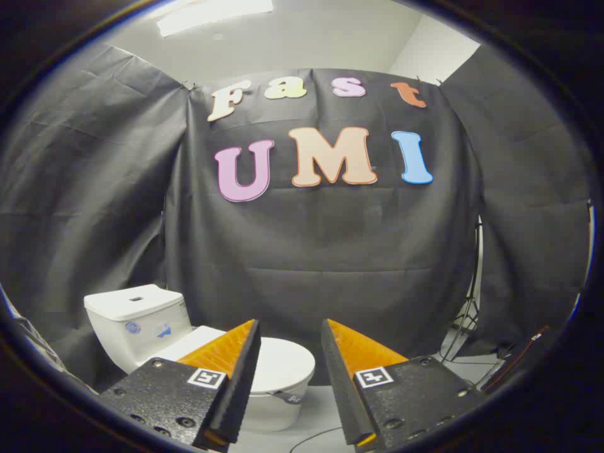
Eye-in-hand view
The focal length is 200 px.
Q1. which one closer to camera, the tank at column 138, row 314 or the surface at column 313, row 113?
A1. Pretty sure it's the tank at column 138, row 314.

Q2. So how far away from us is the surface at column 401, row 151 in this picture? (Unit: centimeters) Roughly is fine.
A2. 75 centimetres, roughly.

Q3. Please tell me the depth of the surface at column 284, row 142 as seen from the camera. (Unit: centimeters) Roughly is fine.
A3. That's 80 centimetres.

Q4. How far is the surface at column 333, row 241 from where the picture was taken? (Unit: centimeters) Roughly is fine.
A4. Close to 71 centimetres.

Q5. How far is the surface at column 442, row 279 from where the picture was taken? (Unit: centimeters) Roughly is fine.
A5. Estimated at 67 centimetres.

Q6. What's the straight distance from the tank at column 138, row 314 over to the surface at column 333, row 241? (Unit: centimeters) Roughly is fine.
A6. Around 68 centimetres, point to point.

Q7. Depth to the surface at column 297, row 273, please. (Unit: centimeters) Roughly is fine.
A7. The depth is 70 centimetres.

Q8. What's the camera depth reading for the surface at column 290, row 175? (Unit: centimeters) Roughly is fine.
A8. About 76 centimetres from the camera.

